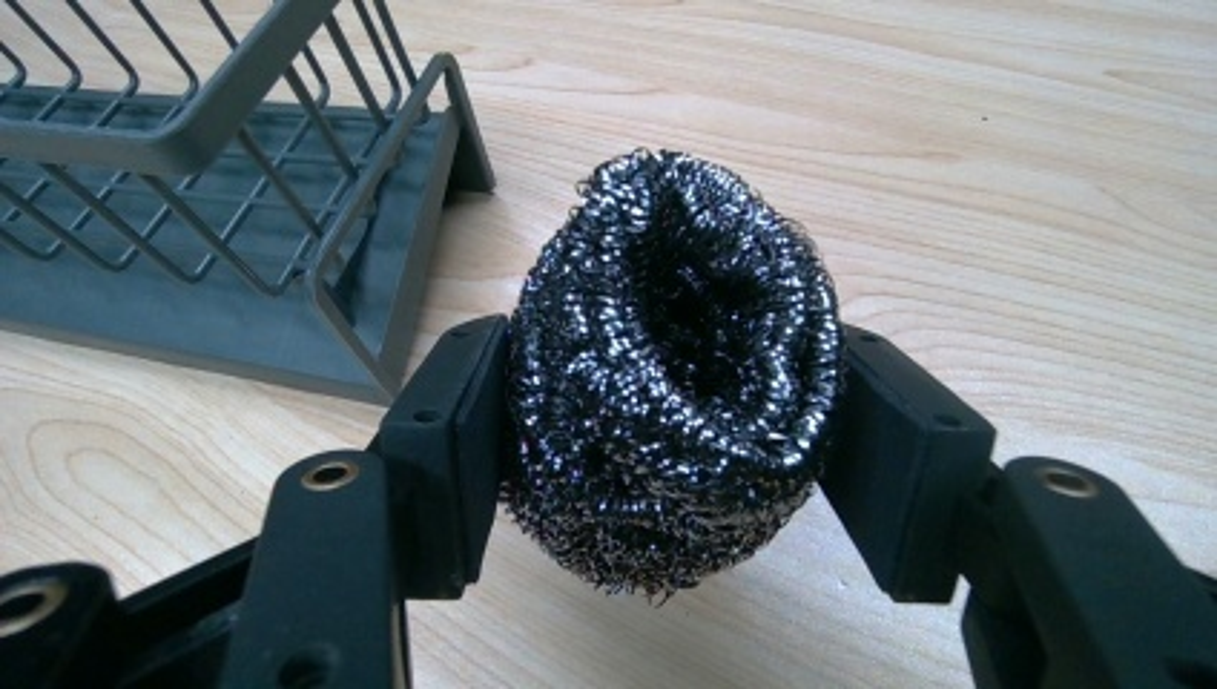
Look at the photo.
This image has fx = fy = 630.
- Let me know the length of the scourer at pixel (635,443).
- ~6.2 cm
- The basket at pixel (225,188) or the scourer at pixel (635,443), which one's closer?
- the scourer
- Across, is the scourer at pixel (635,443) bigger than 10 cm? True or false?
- false
